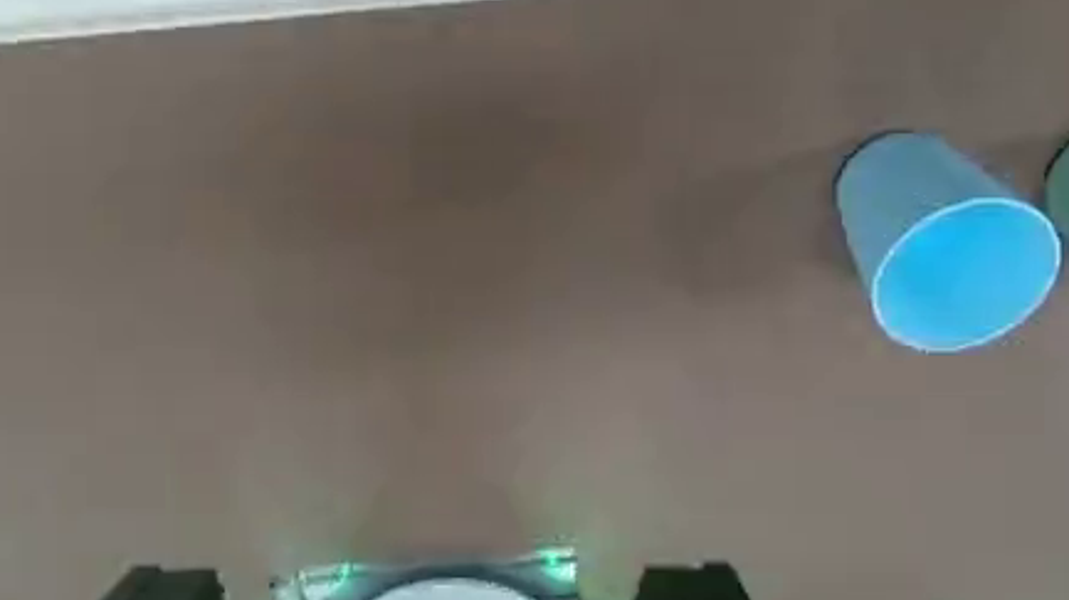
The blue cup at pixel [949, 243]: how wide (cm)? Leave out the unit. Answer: 7.0
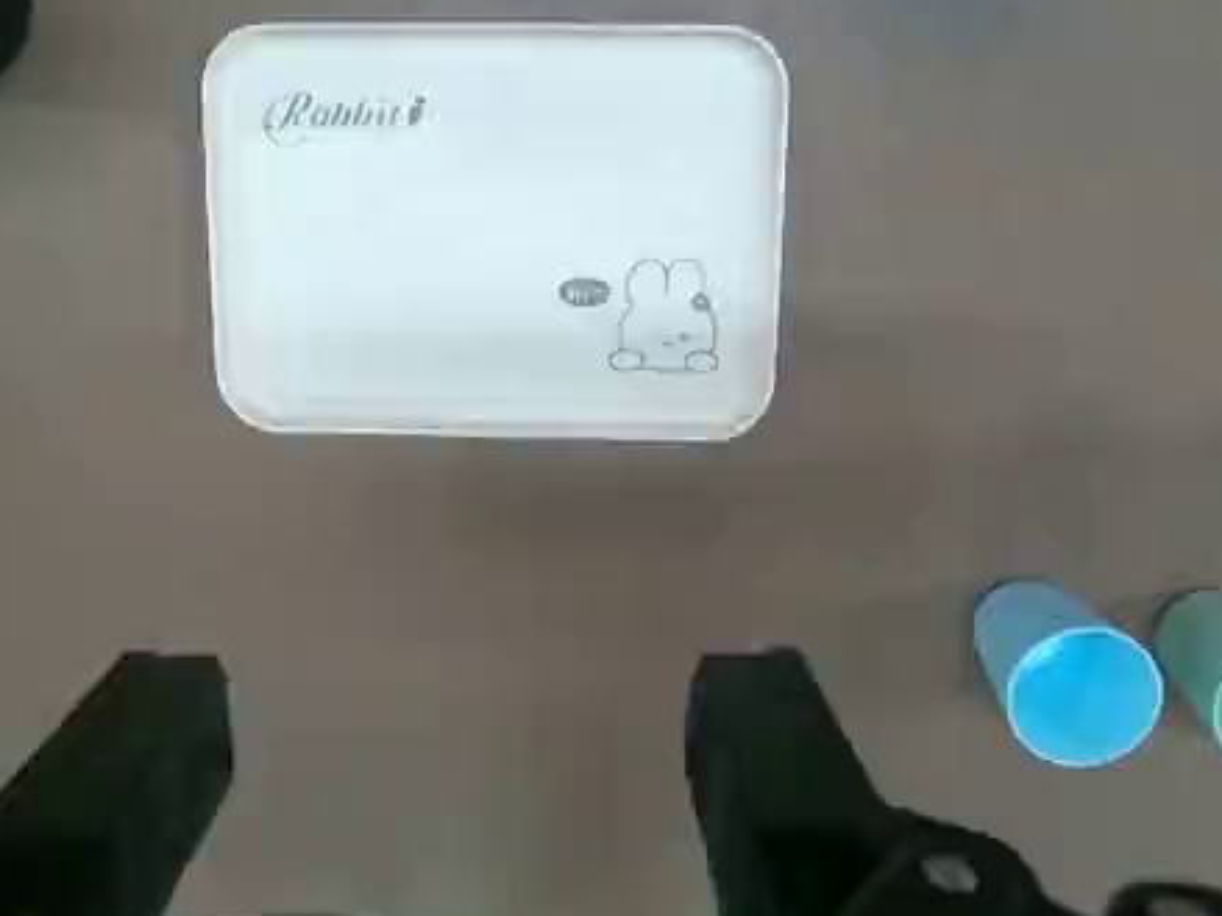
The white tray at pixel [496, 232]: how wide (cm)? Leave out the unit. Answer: 31.1
